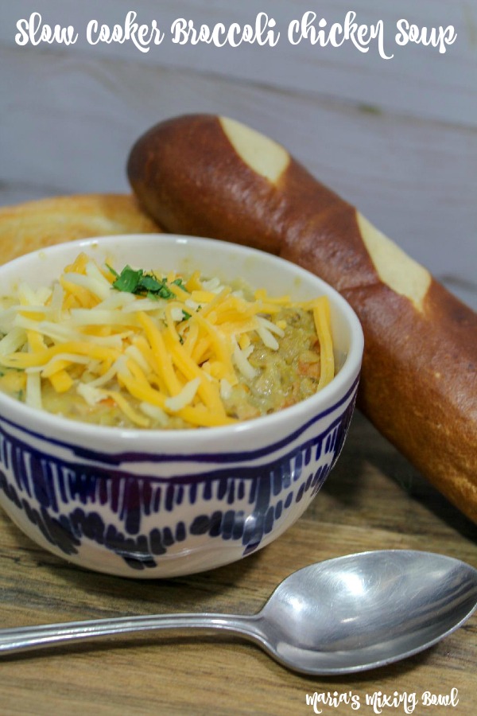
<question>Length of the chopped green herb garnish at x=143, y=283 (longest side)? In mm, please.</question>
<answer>26 mm end to end.</answer>
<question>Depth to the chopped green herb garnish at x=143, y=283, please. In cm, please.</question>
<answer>34.9 cm.</answer>
